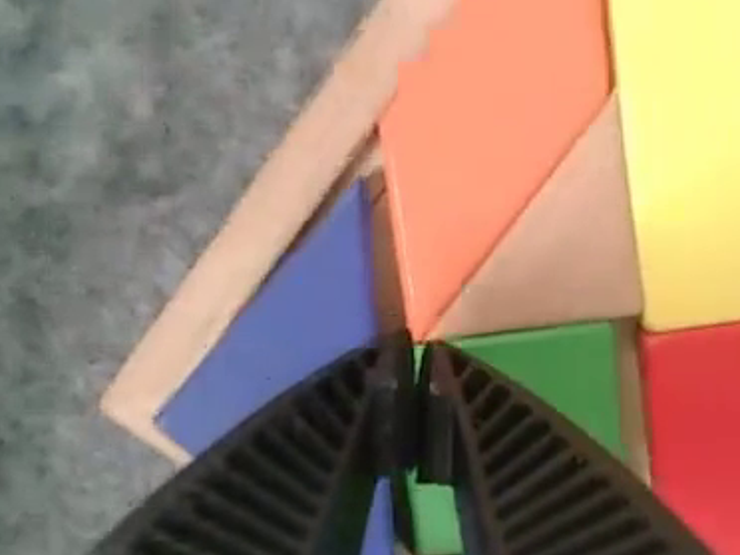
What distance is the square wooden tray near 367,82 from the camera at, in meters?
Approximately 0.137 meters.
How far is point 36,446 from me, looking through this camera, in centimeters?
16.4 centimeters, roughly.
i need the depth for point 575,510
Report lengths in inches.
Maybe 3.7 inches.
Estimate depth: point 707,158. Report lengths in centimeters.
Estimated at 13.1 centimeters.
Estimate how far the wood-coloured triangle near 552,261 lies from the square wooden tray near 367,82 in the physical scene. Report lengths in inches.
About 1.6 inches apart.
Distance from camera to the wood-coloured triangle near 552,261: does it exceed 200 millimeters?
No.
